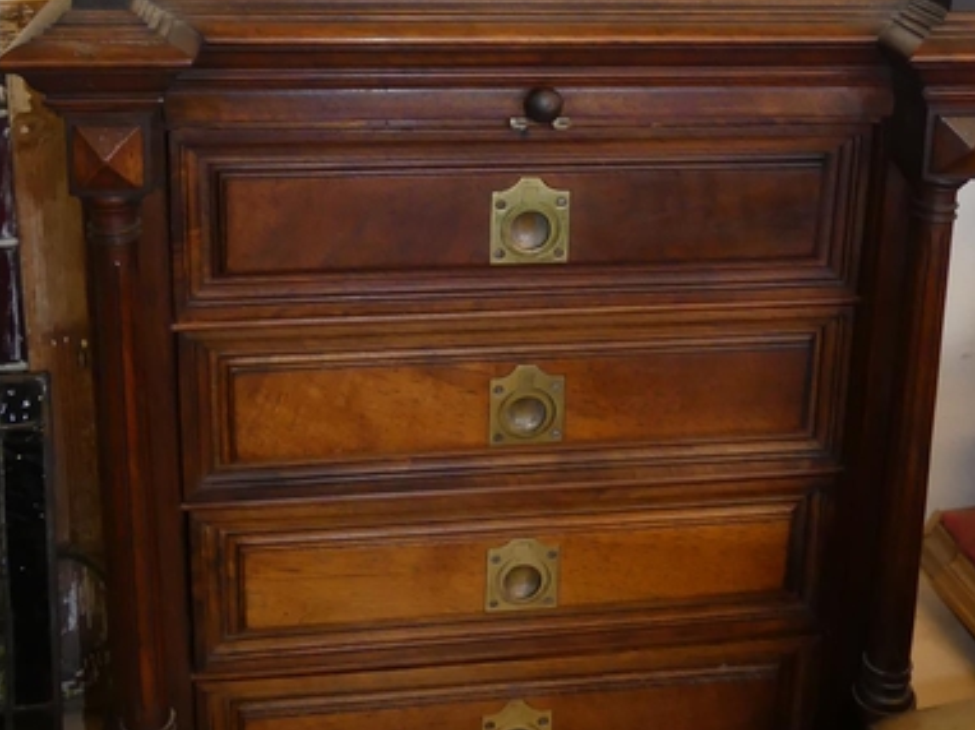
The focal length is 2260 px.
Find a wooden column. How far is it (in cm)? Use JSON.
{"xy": [128, 399], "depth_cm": 101.9}
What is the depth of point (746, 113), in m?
1.034
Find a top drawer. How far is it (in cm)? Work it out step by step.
Position in the image: (509, 218)
Opposite edges: (177, 223), (856, 213)
Apparent size = sqrt((856 - 177)^2 + (223 - 213)^2) = 679 px
Real size: about 31.1 cm
Depth = focal length * real size / apparent size = 2260 * 31.1 / 679 = 103.5 cm
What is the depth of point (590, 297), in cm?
105.5
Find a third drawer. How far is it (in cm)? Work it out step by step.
Position in the image: (493, 575)
Opposite edges: (197, 595), (820, 550)
Apparent size = sqrt((820 - 197)^2 + (595 - 550)^2) = 625 px
Real size: about 30.5 cm
Depth = focal length * real size / apparent size = 2260 * 30.5 / 625 = 110.3 cm
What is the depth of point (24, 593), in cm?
123.4
